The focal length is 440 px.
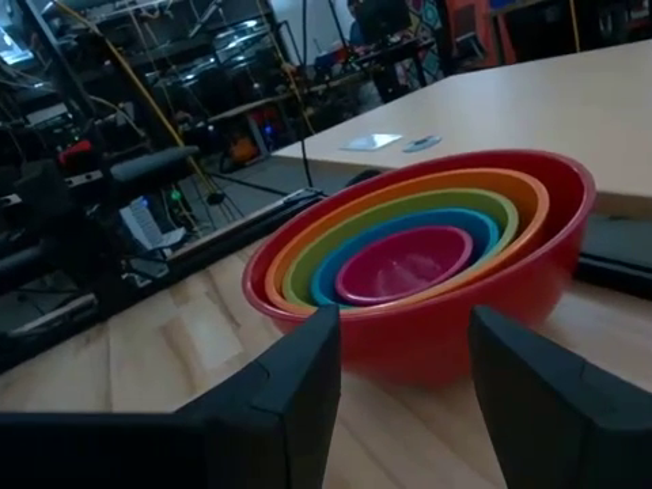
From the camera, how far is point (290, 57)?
17.279ft

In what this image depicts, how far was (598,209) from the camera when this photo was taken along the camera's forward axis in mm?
406

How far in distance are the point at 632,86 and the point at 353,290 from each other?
2.113ft

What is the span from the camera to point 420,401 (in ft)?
0.949

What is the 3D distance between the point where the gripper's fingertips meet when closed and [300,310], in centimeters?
18.8

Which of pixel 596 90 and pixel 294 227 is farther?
pixel 596 90

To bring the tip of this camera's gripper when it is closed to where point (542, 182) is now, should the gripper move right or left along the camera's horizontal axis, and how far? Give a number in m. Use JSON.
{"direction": "right", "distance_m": 0.135}

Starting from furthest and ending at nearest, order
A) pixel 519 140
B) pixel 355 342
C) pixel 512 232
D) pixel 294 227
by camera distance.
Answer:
pixel 519 140 → pixel 294 227 → pixel 512 232 → pixel 355 342

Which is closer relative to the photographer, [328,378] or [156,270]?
[328,378]

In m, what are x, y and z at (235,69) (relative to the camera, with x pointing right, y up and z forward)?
(-1.061, 2.074, 5.322)

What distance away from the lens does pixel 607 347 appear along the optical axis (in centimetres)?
27.3

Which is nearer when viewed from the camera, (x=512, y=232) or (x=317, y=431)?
(x=317, y=431)

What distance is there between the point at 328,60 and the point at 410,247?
4.947 meters

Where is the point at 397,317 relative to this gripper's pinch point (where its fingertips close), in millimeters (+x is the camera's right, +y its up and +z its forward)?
(16, -17, 106)

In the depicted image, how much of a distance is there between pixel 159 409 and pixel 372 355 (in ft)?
0.883

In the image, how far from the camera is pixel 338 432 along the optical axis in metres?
0.292

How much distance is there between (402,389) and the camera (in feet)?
0.997

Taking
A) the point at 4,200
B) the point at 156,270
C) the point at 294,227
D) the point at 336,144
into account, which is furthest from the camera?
the point at 336,144

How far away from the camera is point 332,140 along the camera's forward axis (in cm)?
116.7

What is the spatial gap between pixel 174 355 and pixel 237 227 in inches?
13.98

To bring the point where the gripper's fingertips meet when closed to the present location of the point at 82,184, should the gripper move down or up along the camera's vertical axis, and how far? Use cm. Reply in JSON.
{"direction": "up", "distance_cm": 9.8}

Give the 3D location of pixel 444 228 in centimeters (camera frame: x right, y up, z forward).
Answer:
(9.7, 1.3, 35.2)

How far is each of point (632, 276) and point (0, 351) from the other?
0.776 meters

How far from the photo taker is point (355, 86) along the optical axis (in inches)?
190.84

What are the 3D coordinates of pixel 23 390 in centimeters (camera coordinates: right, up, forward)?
(-36.9, -17.9, 56.4)

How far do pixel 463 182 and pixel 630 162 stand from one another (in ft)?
0.702

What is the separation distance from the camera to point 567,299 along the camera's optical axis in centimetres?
33.0
